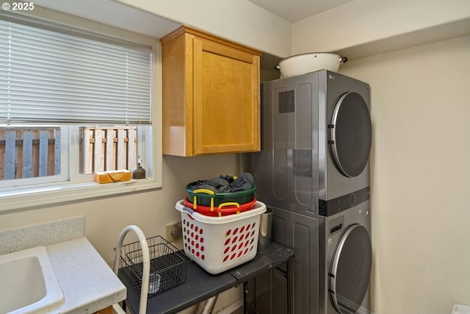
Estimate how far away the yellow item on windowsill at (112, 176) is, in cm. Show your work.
Edge pixels: (94, 178), (131, 174)
Actual size ≈ 23.5 cm
Size in pixels = √((131 − 94)² + (178 − 174)²) = 37 px
Focal length ≈ 250 px
Distance from the camera = focal length × actual size / size in pixels = 250 × 23.5 / 37 = 158.8 cm
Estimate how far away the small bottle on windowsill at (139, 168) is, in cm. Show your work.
Edge pixels: (138, 155), (138, 179)
Actual size ≈ 16.0 cm
Size in pixels = 179 − 155 = 24 px
Distance from the camera = focal length × actual size / size in pixels = 250 × 16.0 / 24 = 166.7 cm
